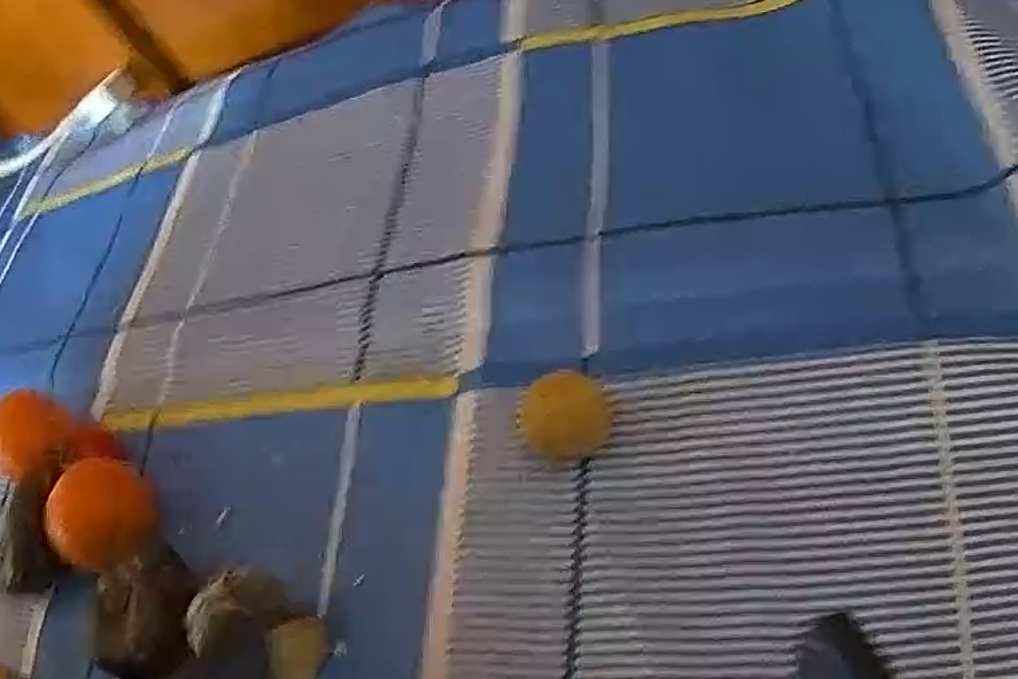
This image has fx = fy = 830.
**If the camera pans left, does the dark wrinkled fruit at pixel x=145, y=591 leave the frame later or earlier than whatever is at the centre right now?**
Later.

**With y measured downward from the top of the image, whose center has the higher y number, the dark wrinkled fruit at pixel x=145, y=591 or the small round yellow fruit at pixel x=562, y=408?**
The dark wrinkled fruit.

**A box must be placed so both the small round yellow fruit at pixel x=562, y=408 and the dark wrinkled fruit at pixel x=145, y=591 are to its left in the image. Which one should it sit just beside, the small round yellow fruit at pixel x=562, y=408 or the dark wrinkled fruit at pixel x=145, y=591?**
The small round yellow fruit.

